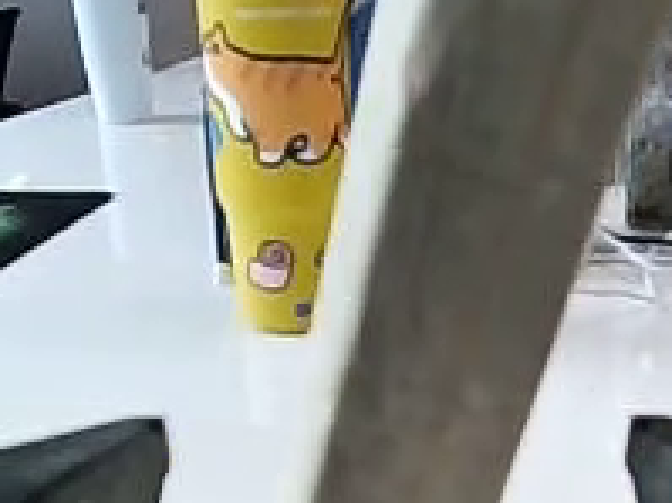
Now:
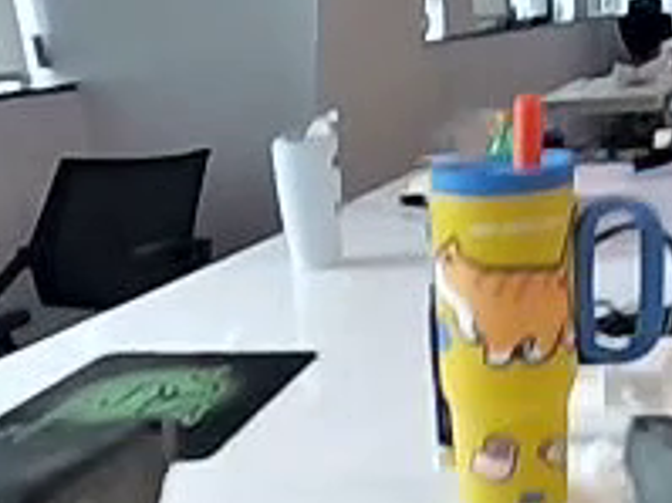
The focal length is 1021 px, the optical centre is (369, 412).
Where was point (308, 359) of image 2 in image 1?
[103, 199]
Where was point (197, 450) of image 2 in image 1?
out of view
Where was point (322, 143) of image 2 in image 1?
out of view
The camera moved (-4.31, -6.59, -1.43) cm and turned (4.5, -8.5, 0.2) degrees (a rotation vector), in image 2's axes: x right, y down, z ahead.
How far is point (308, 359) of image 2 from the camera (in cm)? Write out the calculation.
Match in image 1: (103, 199)
Lens distortion: small
Corrected for the turn = (103, 199) rotated by (-4.5, 8.5, -0.2) degrees = (262, 287)
Shift in y = 287 − 359 = -72 px
Pixels from centre = 287 − 412 = -125 px
Depth = (focal length × move down − pixels from centre × move ahead) / shift = (1021 × (-6.59) − (-125) × (-1.43)) / (-72) = (-6728.39 − 178.75) / (-72) = -6907.14 / (-72) = 95.9 cm
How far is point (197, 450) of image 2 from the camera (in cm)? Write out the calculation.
Match in image 1: out of view, so can't triangulate
Depth by eye ≈ 78.1 cm
